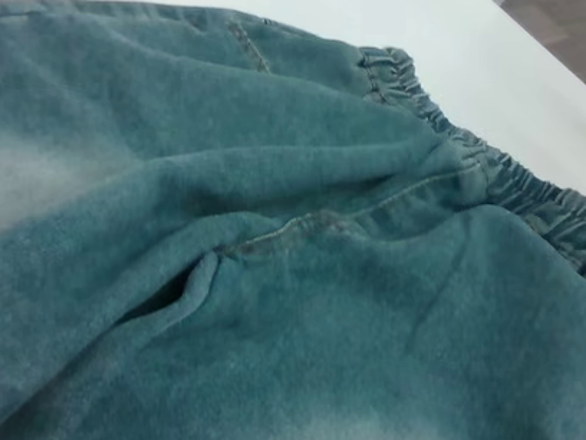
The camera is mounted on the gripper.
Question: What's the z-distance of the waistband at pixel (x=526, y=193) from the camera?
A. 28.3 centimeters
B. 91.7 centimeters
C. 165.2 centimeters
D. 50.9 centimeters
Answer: D

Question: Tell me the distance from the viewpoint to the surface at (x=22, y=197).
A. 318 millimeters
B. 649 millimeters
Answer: A

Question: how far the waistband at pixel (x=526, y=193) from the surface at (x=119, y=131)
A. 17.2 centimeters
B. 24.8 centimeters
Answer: B

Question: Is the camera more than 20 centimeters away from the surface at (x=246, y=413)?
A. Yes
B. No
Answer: A

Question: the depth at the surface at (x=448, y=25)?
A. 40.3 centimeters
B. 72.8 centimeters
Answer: B

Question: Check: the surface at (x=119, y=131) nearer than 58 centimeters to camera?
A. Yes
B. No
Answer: A

